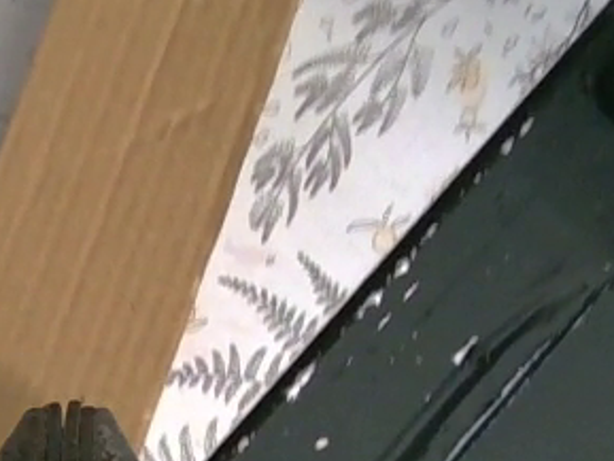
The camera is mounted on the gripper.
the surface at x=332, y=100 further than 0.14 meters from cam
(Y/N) Y
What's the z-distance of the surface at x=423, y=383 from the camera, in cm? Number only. 32.3
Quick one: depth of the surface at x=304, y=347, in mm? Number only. 307
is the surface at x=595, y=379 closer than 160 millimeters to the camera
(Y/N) N
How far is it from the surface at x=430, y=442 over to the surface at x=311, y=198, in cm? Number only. 9.3
